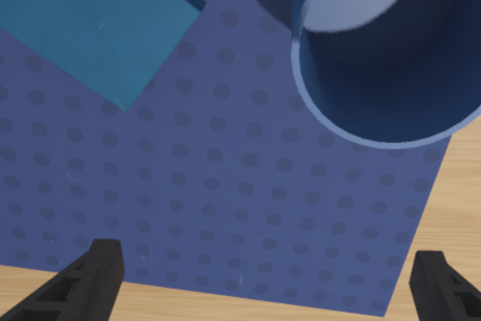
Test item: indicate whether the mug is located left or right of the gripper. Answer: right
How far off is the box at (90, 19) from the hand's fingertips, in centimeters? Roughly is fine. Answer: 20
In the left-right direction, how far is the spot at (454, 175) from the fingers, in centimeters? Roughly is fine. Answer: right: 12
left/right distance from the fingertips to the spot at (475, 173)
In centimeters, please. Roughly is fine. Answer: right: 13
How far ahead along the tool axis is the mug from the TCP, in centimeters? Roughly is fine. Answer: 18
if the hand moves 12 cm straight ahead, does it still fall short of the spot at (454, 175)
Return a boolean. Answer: True
